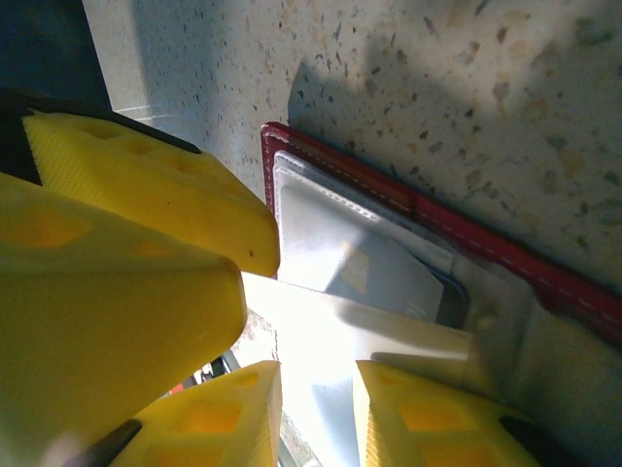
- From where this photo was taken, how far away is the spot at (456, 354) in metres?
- 0.069 meters
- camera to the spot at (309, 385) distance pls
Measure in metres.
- 0.136 meters
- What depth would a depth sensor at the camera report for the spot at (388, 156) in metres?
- 0.078 meters
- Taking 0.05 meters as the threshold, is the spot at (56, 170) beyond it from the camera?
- yes
